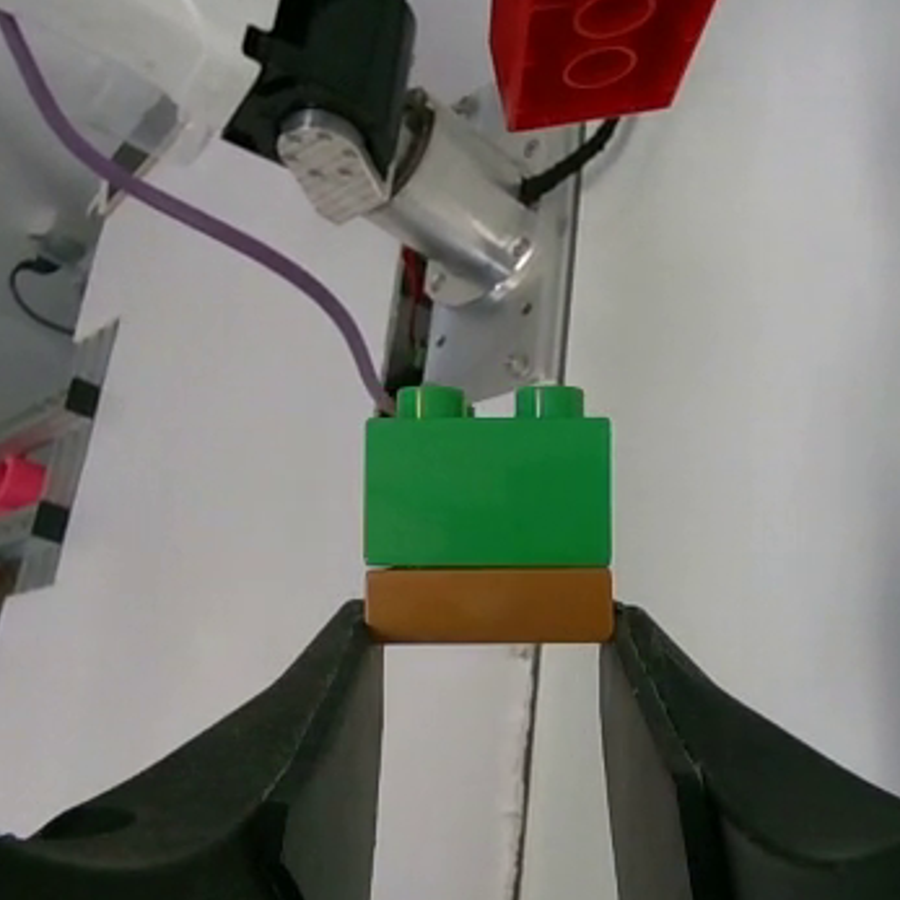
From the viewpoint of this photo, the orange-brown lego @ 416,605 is 0.131 metres away.
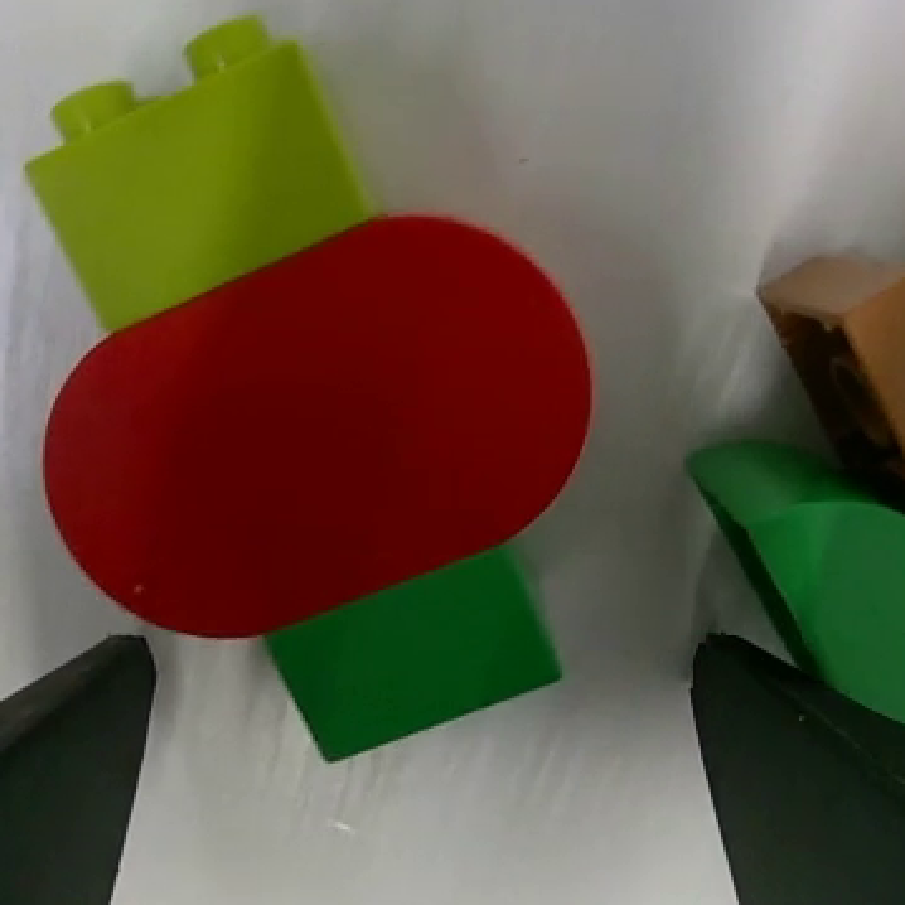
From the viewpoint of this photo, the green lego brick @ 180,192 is 0.103 metres away.
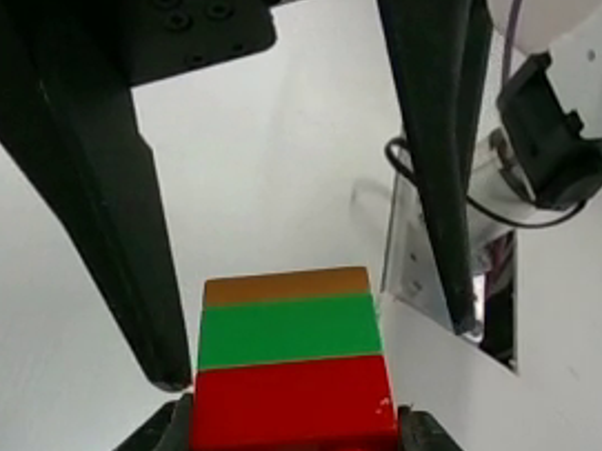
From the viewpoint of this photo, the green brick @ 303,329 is 0.152 metres away.
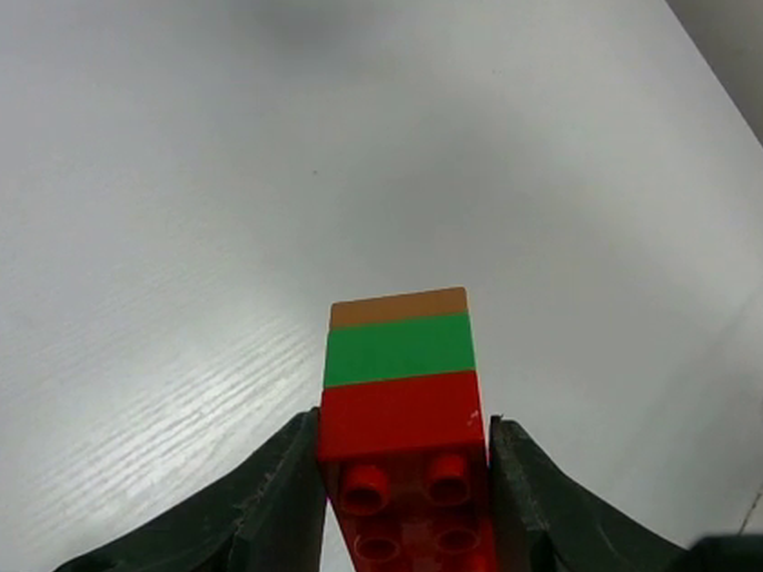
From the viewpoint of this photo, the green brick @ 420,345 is 0.152 metres away.
